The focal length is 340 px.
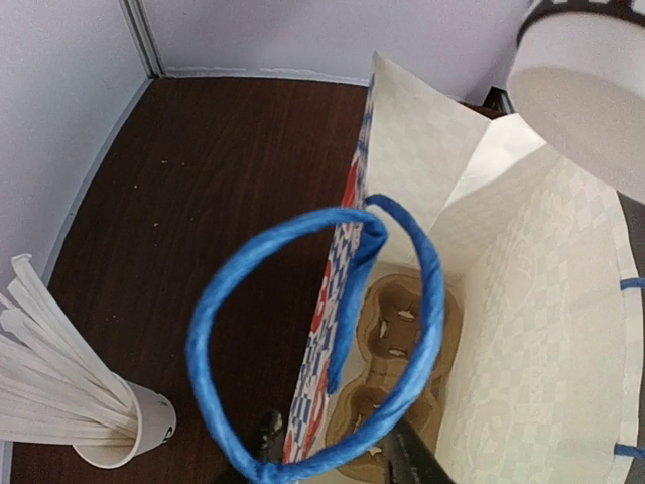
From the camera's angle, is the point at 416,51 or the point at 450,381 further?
the point at 416,51

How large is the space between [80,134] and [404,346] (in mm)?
593

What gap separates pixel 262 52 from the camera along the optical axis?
0.57 m

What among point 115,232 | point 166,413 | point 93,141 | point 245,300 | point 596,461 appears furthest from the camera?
point 93,141

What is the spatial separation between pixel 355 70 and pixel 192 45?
1.080 ft

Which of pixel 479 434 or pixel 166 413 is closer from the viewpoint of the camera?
pixel 479 434

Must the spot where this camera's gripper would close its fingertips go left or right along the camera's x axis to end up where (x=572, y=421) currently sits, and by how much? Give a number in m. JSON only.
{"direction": "right", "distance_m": 0.117}

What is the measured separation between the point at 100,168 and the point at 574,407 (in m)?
0.65

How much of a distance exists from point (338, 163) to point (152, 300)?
1.028 feet

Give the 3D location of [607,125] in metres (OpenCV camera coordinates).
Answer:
(0.056, -0.026, 0.050)

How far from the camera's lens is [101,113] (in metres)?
0.48

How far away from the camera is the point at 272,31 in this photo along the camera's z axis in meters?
0.52

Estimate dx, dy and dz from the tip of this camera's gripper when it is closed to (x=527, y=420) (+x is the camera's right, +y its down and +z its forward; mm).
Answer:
(113, 45, 66)

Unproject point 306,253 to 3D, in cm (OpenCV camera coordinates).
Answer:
(-3.0, 0.1, 41.5)

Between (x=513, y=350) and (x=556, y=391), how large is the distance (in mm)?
58

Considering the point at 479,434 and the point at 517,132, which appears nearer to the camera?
the point at 517,132

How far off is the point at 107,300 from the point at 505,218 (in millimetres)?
464

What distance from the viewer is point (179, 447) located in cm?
31.0

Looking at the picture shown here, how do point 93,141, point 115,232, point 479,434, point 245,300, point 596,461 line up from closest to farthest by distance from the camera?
point 596,461 < point 479,434 < point 245,300 < point 115,232 < point 93,141

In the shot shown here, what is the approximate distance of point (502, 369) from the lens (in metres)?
0.21

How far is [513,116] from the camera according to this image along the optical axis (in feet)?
0.49

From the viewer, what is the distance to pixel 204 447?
0.31 meters

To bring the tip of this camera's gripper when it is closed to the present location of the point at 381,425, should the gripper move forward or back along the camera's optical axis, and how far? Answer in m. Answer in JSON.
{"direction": "back", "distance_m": 0.042}

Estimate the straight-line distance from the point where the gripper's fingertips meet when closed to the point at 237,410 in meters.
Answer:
0.29

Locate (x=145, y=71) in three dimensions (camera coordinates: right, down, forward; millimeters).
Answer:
(-393, -383, 575)

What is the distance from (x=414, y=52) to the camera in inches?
21.02

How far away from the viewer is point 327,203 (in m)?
0.45
